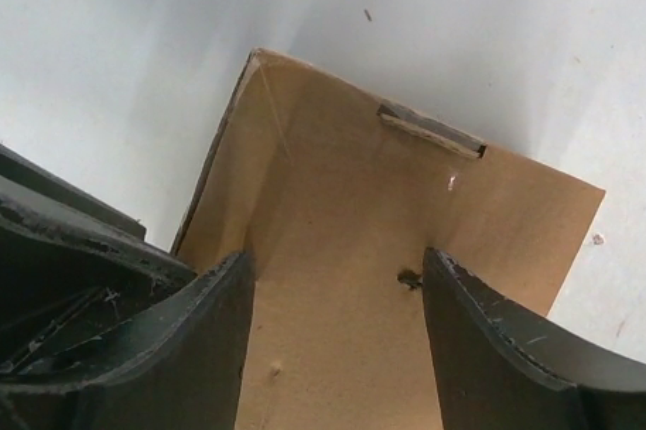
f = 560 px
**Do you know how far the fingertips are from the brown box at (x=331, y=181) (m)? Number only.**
0.022

